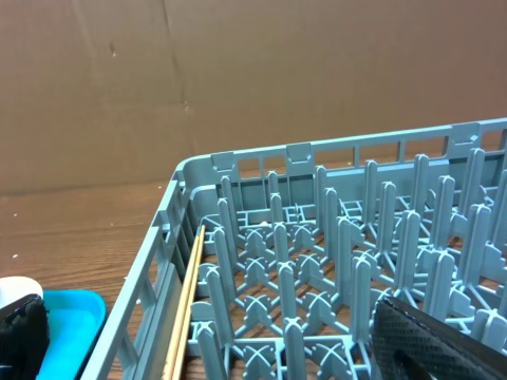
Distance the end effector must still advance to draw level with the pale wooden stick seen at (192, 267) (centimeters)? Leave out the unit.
21.4
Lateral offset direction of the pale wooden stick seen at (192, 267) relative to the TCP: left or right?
left
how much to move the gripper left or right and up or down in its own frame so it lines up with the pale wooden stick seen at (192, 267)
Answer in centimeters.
1.8 left, 14.8 down
